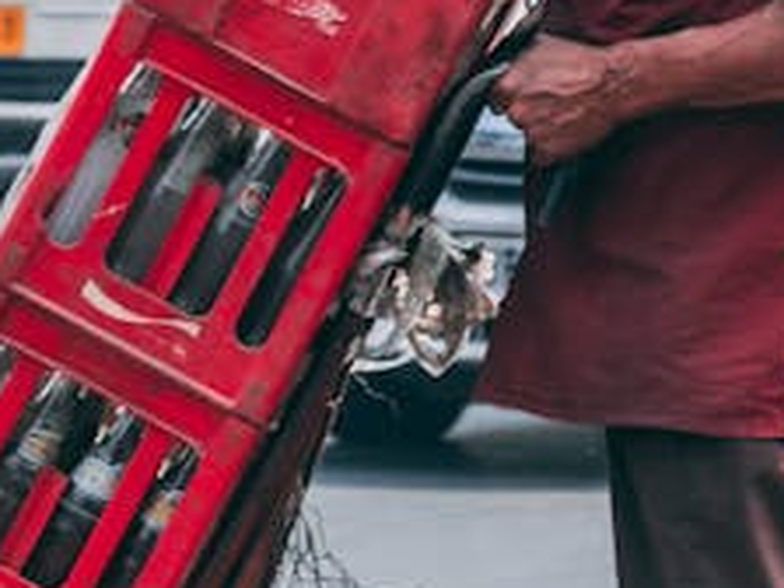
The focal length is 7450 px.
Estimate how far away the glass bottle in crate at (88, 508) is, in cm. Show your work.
Edge pixels: (126, 413), (39, 587)
True size ≈ 17.5 cm
Size in the image = sqrt((126 - 39)^2 + (587 - 413)^2) = 195 px
Distance from the camera = focal length * true size / size in the image = 7450 * 17.5 / 195 = 668.6 cm
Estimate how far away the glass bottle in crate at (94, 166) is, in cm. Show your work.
Edge pixels: (154, 70), (54, 244)
True size ≈ 18.1 cm
Size in the image = sqrt((154 - 54)^2 + (244 - 70)^2) = 201 px
Distance from the camera = focal length * true size / size in the image = 7450 * 18.1 / 201 = 670.9 cm
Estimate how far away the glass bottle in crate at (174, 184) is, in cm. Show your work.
Edge pixels: (230, 114), (114, 275)
True size ≈ 18.0 cm
Size in the image = sqrt((230 - 114)^2 + (275 - 114)^2) = 198 px
Distance from the camera = focal length * true size / size in the image = 7450 * 18.0 / 198 = 677.3 cm
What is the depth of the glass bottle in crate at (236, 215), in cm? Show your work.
Edge pixels: (274, 138), (184, 313)
True size ≈ 17.8 cm
Size in the image = sqrt((274 - 184)^2 + (313 - 138)^2) = 197 px
Distance from the camera = focal length * true size / size in the image = 7450 * 17.8 / 197 = 673.1 cm
